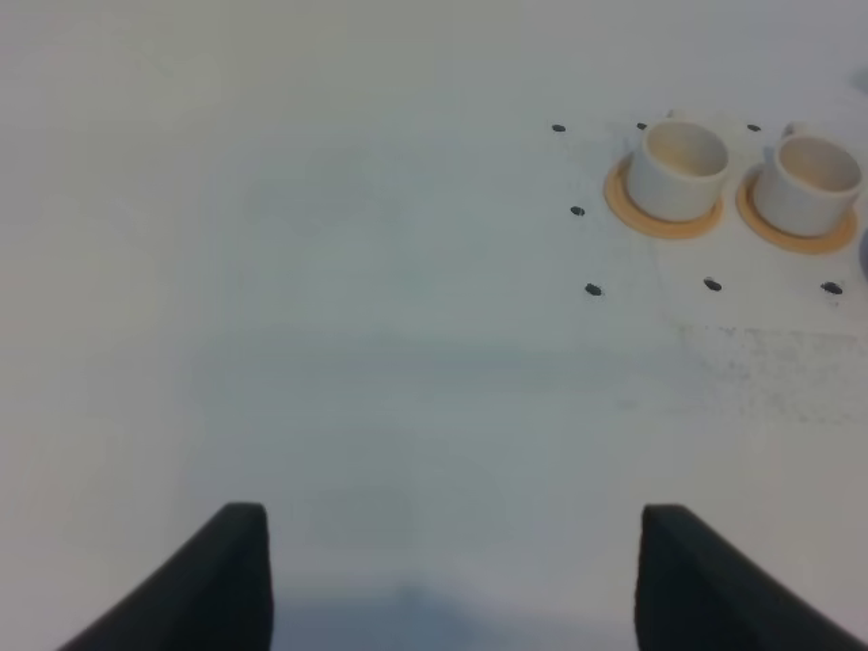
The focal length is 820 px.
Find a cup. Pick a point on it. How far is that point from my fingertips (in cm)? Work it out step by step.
Where the fingertips would meet: at (464, 529), depth ~ 12.4 cm
Cup: at (809, 183), depth ~ 45.9 cm
Ahead = object depth - fingertip depth = 45.9 - 12.4 = 33.5 cm
Right of the fingertips ~ 20.0 cm
Down from the fingertips ~ -11.1 cm
Total distance = sqrt(ahead**2 + right**2 + down**2) = sqrt(33.5**2 + 20.0**2 + (-11.1)**2) = 40.6 cm
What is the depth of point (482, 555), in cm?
32.7
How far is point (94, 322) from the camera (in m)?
0.38
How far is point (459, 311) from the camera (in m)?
0.40
